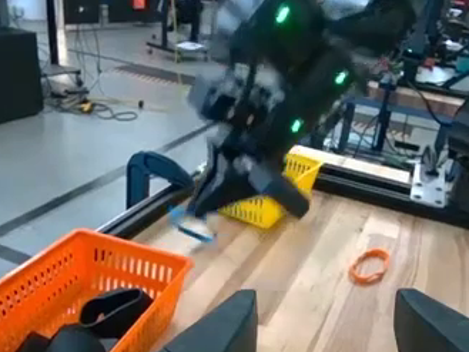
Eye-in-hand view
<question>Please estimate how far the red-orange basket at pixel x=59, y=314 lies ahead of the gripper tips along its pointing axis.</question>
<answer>About 23.8 centimeters along the axis.</answer>
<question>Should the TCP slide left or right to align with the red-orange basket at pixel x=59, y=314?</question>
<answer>It's left for the red-orange basket at pixel x=59, y=314.</answer>
